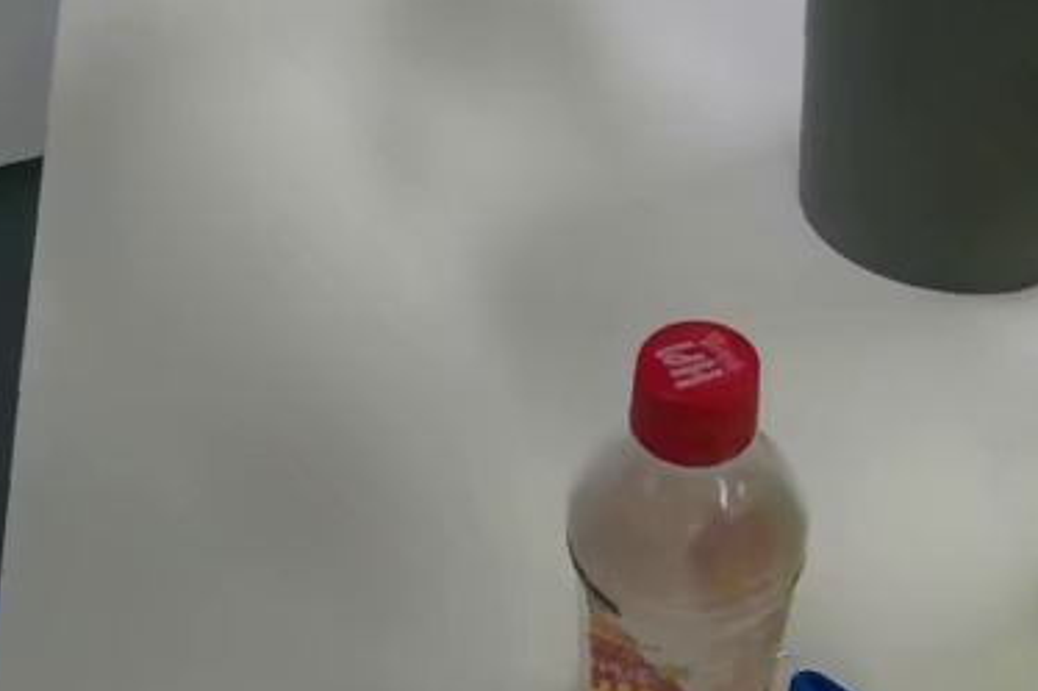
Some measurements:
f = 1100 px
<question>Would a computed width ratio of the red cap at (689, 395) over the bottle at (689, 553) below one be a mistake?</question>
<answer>no</answer>
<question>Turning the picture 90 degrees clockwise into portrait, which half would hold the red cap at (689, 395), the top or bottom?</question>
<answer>bottom</answer>
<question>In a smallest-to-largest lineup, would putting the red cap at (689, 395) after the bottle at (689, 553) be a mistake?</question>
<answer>yes</answer>
